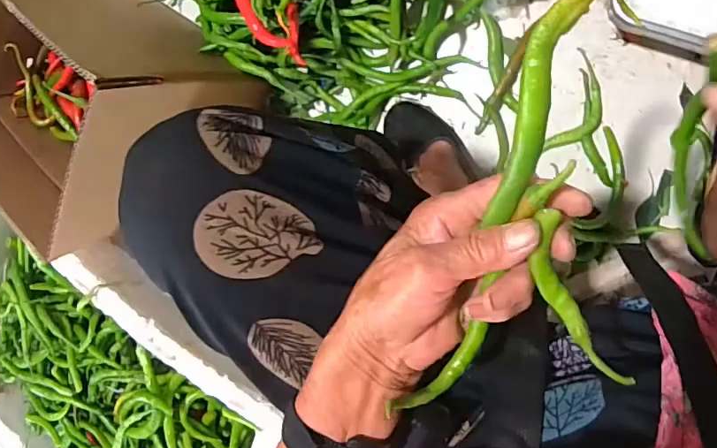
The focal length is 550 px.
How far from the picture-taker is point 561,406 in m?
0.304

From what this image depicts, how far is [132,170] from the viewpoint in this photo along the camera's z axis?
30.5 cm

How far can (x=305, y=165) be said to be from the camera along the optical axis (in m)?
0.322

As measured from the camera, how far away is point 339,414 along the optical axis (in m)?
0.300

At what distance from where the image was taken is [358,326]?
0.938 ft

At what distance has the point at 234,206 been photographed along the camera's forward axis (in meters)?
0.285

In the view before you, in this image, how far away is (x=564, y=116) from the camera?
59.9 centimetres

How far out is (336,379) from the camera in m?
0.300

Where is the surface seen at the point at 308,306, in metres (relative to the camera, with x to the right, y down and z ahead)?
(-0.030, 0.047, 0.314)

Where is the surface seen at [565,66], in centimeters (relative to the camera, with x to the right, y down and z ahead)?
(23.4, -19.2, 59.3)

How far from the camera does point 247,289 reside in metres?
0.297
